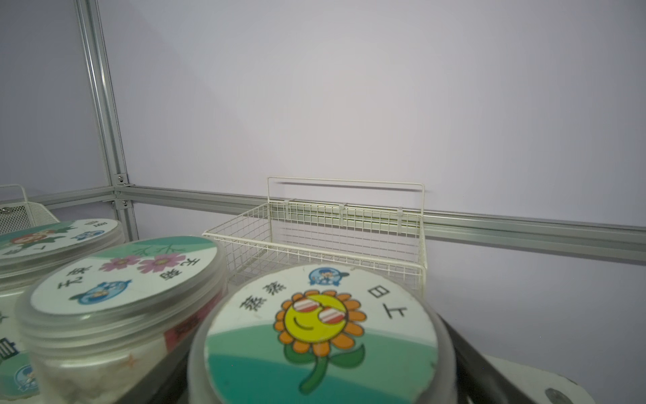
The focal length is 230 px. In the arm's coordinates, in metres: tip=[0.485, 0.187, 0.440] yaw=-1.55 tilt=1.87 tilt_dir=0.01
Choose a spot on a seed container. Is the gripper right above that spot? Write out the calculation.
Seed container: pixel (321, 333)
Spot straight below the gripper: (320, 326)
Gap right in the picture ~ 0.001 m
Gap up in the picture ~ -0.022 m
Picture right, in the arm's axes = (cos(yaw), sin(yaw)) = (cos(-1.55), sin(-1.55)) = (0.021, -1.000)
Picture up, in the arm's axes = (-sin(yaw), cos(yaw)) = (1.000, 0.021)
Move = gap right * picture right + gap up * picture up = 0.001 * (0.021, -1.000) + (-0.022) * (1.000, 0.021) = (-0.022, -0.001) m
New position = tip + move = (0.485, 0.187) + (-0.022, -0.001) = (0.463, 0.186) m
Length of the move = sqrt((-0.022)**2 + (-0.001)**2) = 0.022 m
Lined up (within 0.02 m)? 0.022 >= 0.02, so no
